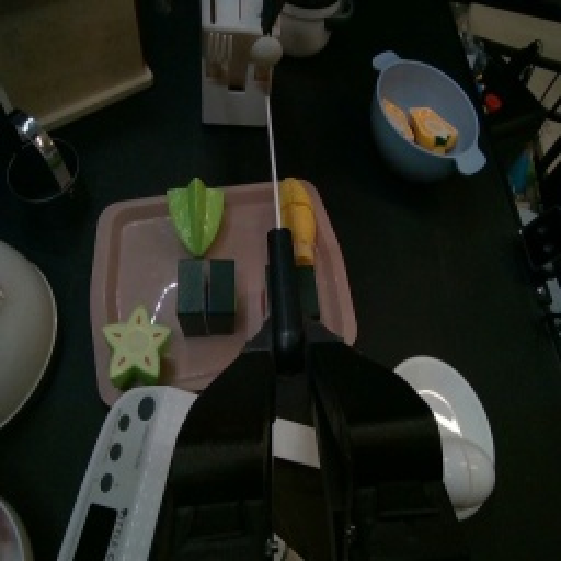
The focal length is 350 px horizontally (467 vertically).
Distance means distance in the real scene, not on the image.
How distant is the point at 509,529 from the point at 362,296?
18.1cm

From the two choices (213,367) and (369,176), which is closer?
(213,367)

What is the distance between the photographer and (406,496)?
7.1 cm

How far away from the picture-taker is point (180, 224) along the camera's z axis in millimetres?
296

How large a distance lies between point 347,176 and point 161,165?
0.200 m

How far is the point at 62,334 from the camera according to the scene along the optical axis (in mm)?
273

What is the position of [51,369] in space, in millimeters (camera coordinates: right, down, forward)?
(-177, 50, 262)

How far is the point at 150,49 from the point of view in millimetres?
415

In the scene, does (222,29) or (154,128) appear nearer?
(222,29)

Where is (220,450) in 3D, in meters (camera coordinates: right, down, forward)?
(-0.013, 0.026, 0.071)

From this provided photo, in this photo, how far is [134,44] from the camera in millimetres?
356

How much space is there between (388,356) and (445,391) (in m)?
0.053

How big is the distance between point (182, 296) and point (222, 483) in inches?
7.87

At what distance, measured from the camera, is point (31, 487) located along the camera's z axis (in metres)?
0.232

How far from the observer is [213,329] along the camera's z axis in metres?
0.281

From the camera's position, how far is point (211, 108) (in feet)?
1.202

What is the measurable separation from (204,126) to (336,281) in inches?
7.81

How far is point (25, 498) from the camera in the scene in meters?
0.229

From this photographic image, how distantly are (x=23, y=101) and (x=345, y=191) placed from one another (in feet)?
1.051

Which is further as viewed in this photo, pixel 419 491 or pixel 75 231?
pixel 75 231

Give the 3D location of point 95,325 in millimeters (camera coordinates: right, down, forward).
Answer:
(-147, 25, 270)

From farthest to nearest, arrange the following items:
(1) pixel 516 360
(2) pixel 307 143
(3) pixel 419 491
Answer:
1. (2) pixel 307 143
2. (1) pixel 516 360
3. (3) pixel 419 491

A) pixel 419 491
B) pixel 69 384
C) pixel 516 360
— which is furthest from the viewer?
pixel 516 360
